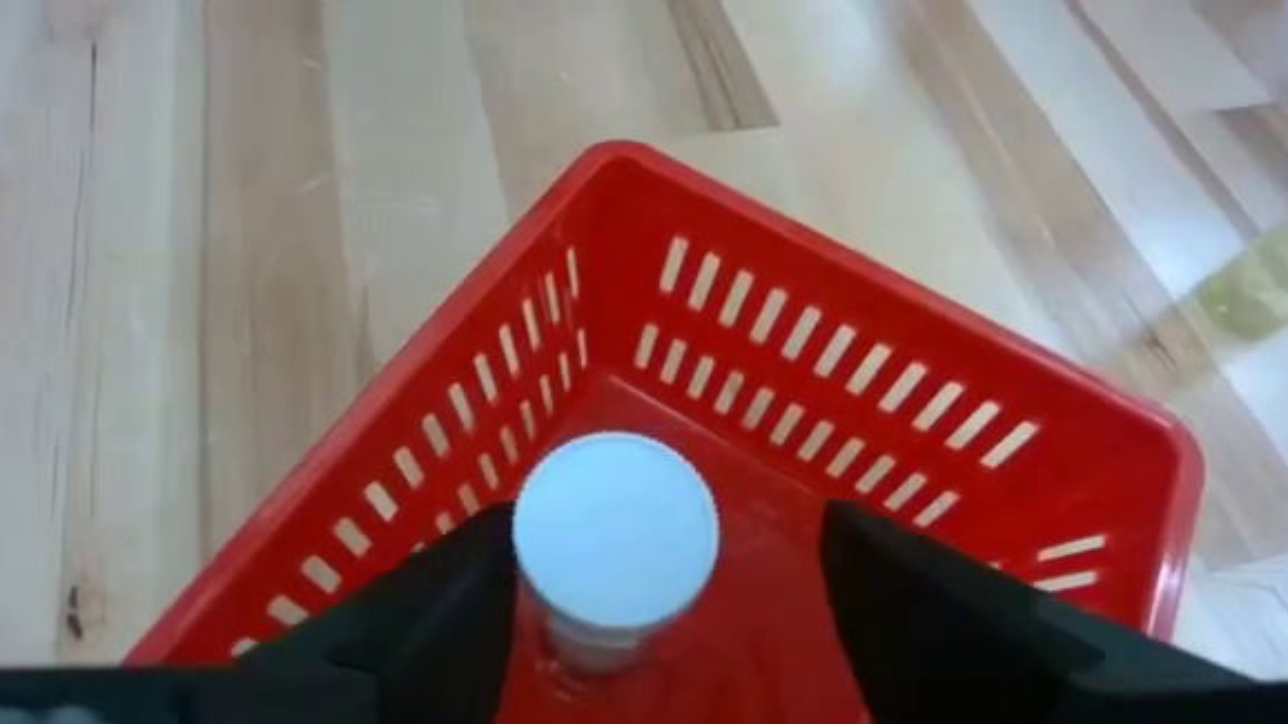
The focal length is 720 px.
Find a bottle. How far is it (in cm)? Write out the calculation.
Pixel: (613, 535)
Opposite edges: (544, 461), (688, 604)
Size in the image = sqrt((688 - 544)^2 + (604 - 461)^2) = 203 px
Physical size: about 2.9 cm
Depth = focal length * physical size / size in the image = 720 * 2.9 / 203 = 10.3 cm
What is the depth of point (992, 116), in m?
0.229
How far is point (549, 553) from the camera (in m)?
0.101
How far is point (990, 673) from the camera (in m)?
0.066
